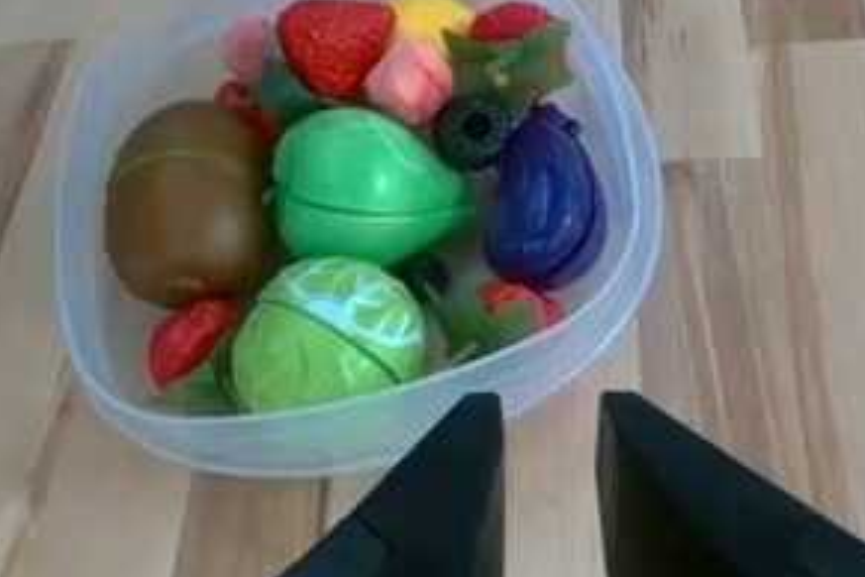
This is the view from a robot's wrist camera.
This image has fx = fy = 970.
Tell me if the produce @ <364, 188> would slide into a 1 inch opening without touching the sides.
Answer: no
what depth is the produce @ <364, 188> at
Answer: The produce @ <364, 188> sits about 27.5 centimetres away.
